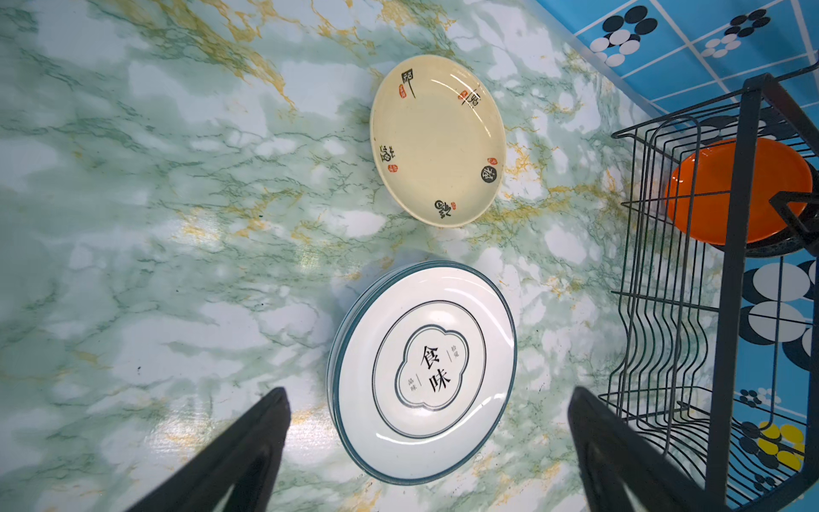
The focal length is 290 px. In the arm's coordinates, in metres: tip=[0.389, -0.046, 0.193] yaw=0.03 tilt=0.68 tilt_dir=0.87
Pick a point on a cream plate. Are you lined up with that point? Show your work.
Cream plate: at (436, 125)
Going straight down, the gripper lands at: (327, 305)
Error right in the picture ≈ 0.104 m
Error up in the picture ≈ 0.163 m
Picture right, in the arm's axes = (cos(yaw), sin(yaw)) = (cos(0.03), sin(0.03)) = (1.000, 0.030)
Picture up, in the arm's axes = (-sin(yaw), cos(yaw)) = (-0.030, 1.000)
Move = error right · picture right + error up · picture up = 0.104 · (1.000, 0.030) + 0.163 · (-0.030, 1.000) = (0.099, 0.166) m
Goal = tip + move = (0.389, -0.046) + (0.099, 0.166) = (0.488, 0.120) m
Length of the move = √(0.099² + 0.166²) = 0.193 m
Lined up (within 0.02 m)? 0.193 ≥ 0.02, so no
